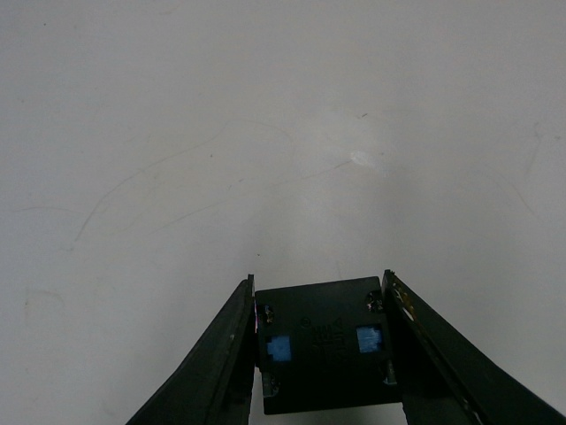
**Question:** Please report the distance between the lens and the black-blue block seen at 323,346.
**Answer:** roughly 8.5 centimeters

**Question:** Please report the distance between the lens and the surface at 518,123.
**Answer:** roughly 19.8 centimeters

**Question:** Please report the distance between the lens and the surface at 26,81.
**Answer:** roughly 24.5 centimeters

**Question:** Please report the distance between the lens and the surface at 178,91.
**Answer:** roughly 22.8 centimeters

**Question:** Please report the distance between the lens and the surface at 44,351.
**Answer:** roughly 16.5 centimeters

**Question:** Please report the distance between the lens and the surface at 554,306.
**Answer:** roughly 15.6 centimeters

